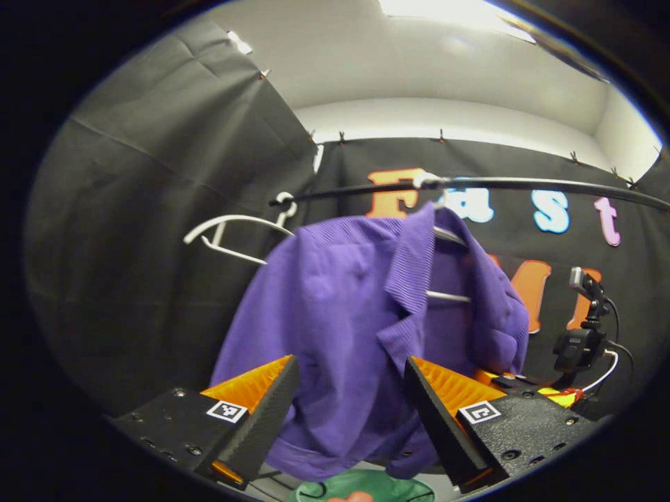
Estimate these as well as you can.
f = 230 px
Please identify which of the purple corduroy jacket located at column 356, row 328 and point column 268, row 207 is nearest the camera. Return JSON.
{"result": "purple corduroy jacket located at column 356, row 328"}

From this vantage point, how far off is the black rail located at column 537, row 185? I need it in centimeters. No need to be exact. Return JSON.
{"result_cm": 21}

The black rail located at column 537, row 185 to the purple corduroy jacket located at column 356, row 328, how far? I need it in centimeters. No need to be exact. Return JSON.
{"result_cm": 34}

Between point column 324, row 218 and point column 283, row 334, what's closest to the camera? Return JSON.
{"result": "point column 283, row 334"}

What's the range from the camera to point column 333, row 187? I need it in centimeters. No need to be exact. Return JSON.
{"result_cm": 107}

point column 368, row 204 further than 200 centimetres from cam
Return JSON.
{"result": false}

distance from camera to point column 340, row 259? I need it in centimeters. No need to be exact. Return JSON.
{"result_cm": 25}

